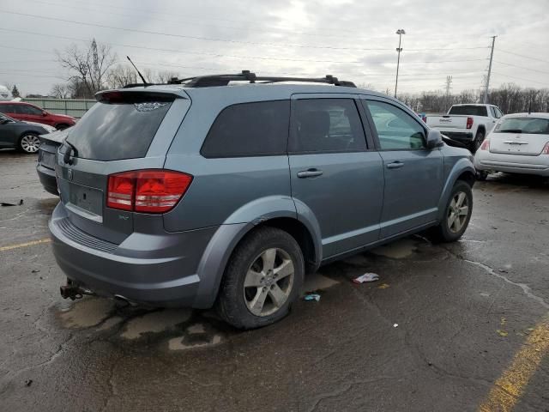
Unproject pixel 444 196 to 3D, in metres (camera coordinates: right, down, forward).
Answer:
(1.90, -0.11, 4.81)

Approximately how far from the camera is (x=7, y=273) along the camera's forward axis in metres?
4.12

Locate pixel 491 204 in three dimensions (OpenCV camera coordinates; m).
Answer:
(3.90, -0.02, 7.75)

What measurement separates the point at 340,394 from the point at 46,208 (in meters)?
5.86

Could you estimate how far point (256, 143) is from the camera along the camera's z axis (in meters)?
3.04

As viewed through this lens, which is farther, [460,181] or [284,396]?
[460,181]

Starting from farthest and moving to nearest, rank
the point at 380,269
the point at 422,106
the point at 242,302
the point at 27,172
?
the point at 422,106, the point at 27,172, the point at 380,269, the point at 242,302

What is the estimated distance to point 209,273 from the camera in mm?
2742

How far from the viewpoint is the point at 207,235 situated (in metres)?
2.70

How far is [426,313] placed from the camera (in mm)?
3477

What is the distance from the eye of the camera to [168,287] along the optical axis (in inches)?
104

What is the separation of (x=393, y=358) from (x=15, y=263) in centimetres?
377

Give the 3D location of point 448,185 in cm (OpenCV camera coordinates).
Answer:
(195, -23, 484)

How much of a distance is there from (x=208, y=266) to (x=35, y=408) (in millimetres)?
1205

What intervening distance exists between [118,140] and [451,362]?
2.62 meters

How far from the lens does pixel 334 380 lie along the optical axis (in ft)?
8.57

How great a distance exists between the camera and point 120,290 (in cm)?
266

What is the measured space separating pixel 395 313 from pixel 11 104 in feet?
60.2

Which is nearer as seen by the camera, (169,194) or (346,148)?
(169,194)

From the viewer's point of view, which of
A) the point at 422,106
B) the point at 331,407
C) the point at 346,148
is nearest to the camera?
the point at 331,407

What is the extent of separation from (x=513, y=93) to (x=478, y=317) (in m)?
83.1

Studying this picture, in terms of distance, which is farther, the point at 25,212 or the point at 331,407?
the point at 25,212

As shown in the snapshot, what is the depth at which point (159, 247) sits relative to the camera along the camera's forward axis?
256cm
